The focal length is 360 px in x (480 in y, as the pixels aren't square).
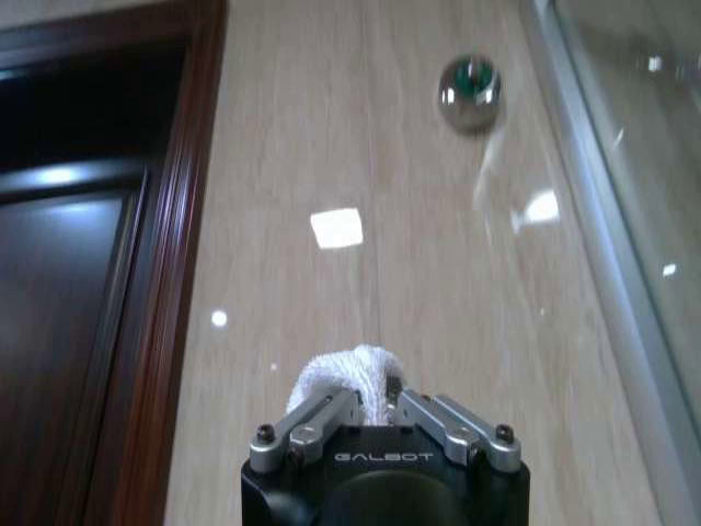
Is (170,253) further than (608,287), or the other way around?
(170,253)

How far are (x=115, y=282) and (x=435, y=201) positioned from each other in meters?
0.49

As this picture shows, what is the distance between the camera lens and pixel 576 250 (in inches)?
15.67

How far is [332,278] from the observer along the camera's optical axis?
16.76 inches

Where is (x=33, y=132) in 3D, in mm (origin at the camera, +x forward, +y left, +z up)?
(620, 558, 182)

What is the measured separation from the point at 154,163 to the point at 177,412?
31.4 cm

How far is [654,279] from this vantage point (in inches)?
13.71

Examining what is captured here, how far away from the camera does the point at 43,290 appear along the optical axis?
57.7 cm

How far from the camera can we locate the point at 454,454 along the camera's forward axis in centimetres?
12.9

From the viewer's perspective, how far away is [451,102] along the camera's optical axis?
462 mm

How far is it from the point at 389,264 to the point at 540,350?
0.17 m

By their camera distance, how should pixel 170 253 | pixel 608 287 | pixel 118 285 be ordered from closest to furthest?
pixel 608 287 → pixel 170 253 → pixel 118 285

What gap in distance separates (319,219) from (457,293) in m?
0.18

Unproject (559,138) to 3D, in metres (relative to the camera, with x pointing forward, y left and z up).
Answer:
(0.440, -0.254, 0.123)

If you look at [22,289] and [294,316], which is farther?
[22,289]

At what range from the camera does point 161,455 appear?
1.232 feet

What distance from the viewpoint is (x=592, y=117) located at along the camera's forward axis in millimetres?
418

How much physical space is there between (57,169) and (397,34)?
0.59m

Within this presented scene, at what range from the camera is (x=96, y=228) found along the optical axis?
0.59m

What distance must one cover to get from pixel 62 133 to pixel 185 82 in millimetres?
264

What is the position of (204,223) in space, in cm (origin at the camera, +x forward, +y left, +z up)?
(47.4, 19.8, 4.8)

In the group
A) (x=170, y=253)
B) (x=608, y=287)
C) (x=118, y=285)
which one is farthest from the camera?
(x=118, y=285)

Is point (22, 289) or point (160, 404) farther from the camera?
point (22, 289)
